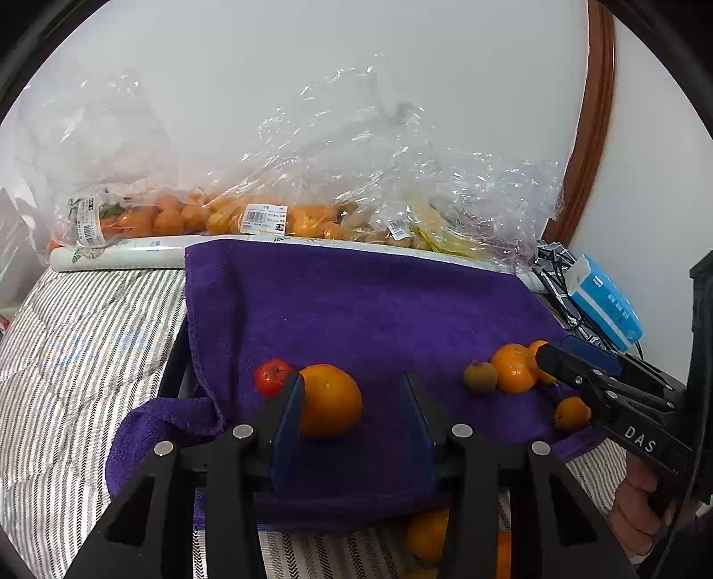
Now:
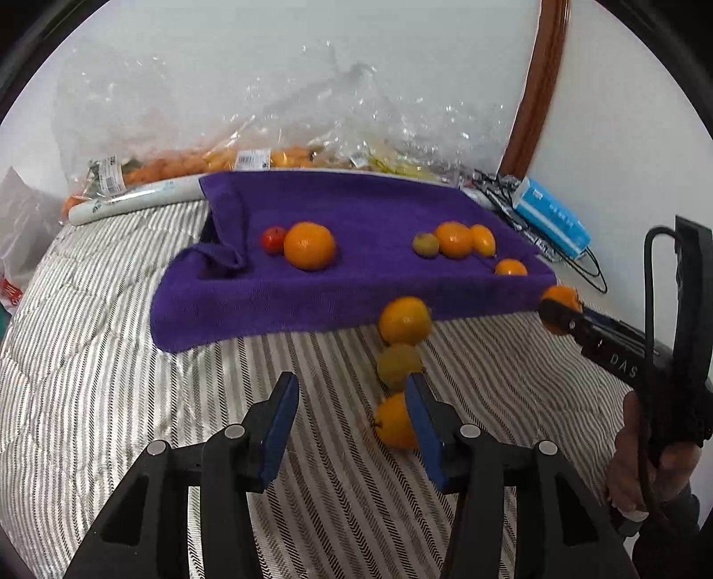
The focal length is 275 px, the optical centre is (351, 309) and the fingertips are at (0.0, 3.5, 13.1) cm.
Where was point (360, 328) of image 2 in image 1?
[384, 532]
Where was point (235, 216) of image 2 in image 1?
[223, 322]
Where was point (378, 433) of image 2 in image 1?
out of view
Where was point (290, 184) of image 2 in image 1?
[306, 266]
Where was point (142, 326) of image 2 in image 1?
[102, 469]
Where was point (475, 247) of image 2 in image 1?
[538, 378]
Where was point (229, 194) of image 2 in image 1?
[218, 286]
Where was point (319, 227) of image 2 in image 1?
[338, 371]
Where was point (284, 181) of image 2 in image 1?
[299, 261]
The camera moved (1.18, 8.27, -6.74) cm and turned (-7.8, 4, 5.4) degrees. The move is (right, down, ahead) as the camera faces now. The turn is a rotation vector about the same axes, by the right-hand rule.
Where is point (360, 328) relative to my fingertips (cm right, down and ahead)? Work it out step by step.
Match in image 1: (384, 532)
Lens distortion: too large to triangulate
Depth by eye ≈ 19.1 cm
Right of the camera = (x - centre x) * depth / focal length = (360 - 351) * 19.1 / 275 = 0.6 cm
Down from the camera = (y - centre y) * depth / focal length = (328 - 309) * 19.1 / 275 = 1.3 cm
From the fingertips = (right, down, depth) - fingertips = (0.6, 1.3, 19.1) - (0.0, 3.5, 13.1) = (0.6, -2.2, 6.0) cm
Between the fingers? no
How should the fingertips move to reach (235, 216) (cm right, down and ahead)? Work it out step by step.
Match in image 1: (223, 322)
Lens distortion: too large to triangulate
Depth by eye ≈ 22.9 cm
Right of the camera ≈ -10.8 cm
Down from the camera ≈ -8.7 cm
From the fingertips = (right, down, depth) - fingertips = (-10.8, -8.7, 22.9) - (0.0, 3.5, 13.1) = (-10.8, -12.2, 9.8) cm
Between the fingers? no
